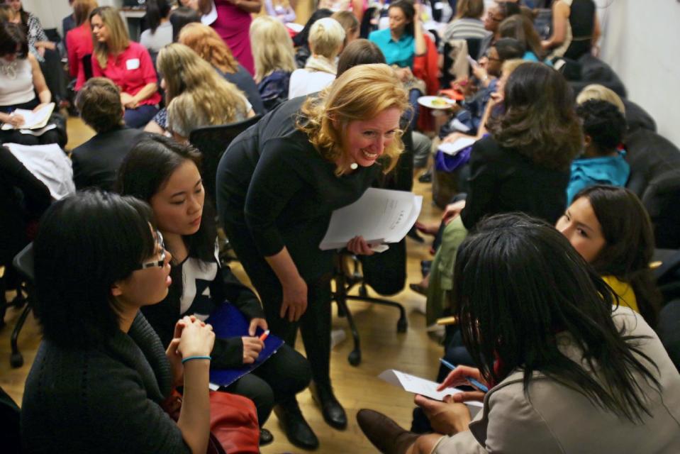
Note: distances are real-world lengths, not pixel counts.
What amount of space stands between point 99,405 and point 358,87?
103cm

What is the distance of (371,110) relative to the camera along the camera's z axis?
5.46 ft

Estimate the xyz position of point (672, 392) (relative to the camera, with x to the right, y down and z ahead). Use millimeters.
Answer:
(642, 320, 1146)

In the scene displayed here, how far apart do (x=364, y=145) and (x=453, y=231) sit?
0.93m

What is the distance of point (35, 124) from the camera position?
3.73 metres

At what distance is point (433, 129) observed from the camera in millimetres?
4891

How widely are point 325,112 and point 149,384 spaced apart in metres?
0.87

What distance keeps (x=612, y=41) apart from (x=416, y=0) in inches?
67.6

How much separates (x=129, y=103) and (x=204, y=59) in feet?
3.12

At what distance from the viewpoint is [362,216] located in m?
2.26

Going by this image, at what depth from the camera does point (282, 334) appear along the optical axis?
7.28 ft

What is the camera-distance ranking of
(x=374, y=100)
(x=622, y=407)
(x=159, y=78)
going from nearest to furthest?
(x=622, y=407)
(x=374, y=100)
(x=159, y=78)

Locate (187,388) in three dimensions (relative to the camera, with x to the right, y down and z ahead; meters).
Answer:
(-0.35, 0.37, 1.37)

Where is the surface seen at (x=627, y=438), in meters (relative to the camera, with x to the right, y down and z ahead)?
(0.52, 0.38, 1.08)

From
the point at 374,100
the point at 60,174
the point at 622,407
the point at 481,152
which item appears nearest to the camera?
the point at 622,407

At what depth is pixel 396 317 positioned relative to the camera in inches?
124

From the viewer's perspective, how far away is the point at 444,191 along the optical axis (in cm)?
379

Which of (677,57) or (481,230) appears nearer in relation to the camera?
(481,230)

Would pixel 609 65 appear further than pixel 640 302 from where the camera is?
Yes

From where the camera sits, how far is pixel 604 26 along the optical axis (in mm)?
5457

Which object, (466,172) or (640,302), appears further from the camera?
(466,172)

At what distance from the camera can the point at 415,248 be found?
377 cm

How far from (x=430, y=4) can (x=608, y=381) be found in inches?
250
